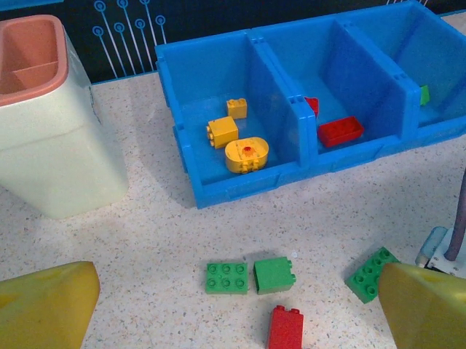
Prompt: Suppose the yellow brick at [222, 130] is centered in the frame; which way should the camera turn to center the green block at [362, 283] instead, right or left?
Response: Right.

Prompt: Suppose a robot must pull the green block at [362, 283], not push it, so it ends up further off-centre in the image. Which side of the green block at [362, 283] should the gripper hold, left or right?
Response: Right.

